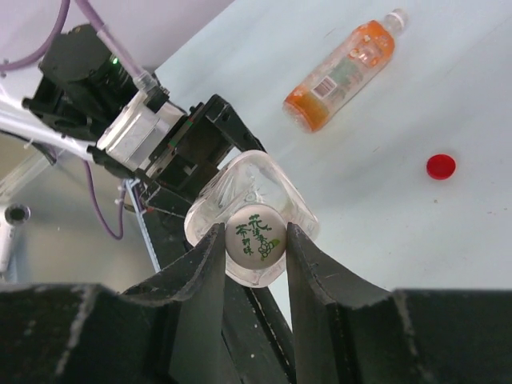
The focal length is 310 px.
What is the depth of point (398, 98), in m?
0.451
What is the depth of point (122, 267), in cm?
56.7
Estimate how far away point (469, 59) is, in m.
0.426
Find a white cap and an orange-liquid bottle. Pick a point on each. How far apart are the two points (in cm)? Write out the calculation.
White cap: at (257, 228), depth ≈ 14.6 cm
Orange-liquid bottle: at (334, 82), depth ≈ 44.5 cm
Gap in the image plane ≈ 20.7 cm
Depth gap = 44.5 - 14.6 = 29.9 cm
Straight-line distance = √(gap in the image plane² + depth gap²) = √(20.7² + 29.9²) = 36.4 cm
